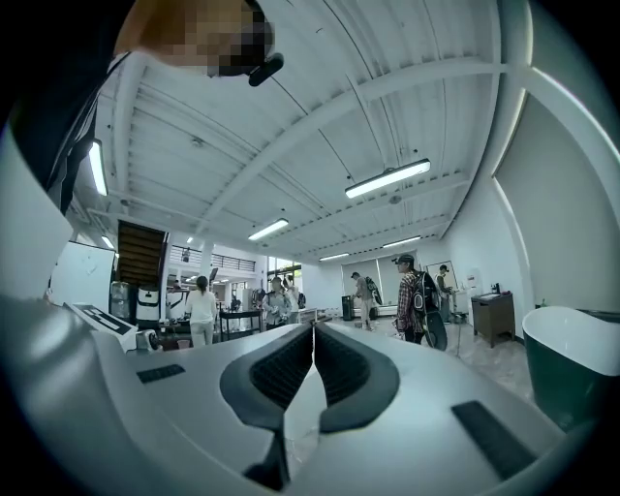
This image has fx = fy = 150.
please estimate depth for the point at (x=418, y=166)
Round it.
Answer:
Around 142cm.
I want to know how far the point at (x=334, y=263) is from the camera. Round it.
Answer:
Around 497cm.
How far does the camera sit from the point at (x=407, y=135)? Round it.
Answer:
Around 134cm.
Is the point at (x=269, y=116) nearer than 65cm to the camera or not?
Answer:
No.
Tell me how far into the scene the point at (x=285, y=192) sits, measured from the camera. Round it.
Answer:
Around 237cm.
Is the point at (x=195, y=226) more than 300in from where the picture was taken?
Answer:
No.
